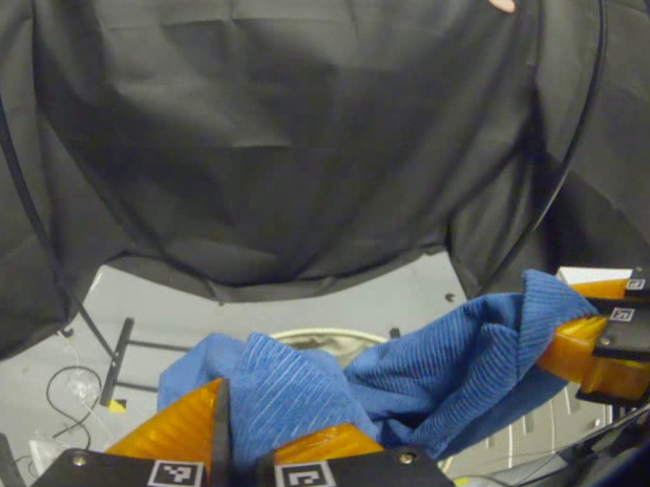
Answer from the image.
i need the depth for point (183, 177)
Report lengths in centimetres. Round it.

83 cm.

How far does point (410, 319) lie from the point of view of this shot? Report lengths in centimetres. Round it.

128 cm.

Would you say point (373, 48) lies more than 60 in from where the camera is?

No.

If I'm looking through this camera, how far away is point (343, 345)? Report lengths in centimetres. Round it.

60 cm.

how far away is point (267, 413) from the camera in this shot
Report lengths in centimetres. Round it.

11 cm.

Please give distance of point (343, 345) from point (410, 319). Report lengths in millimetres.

750 mm.

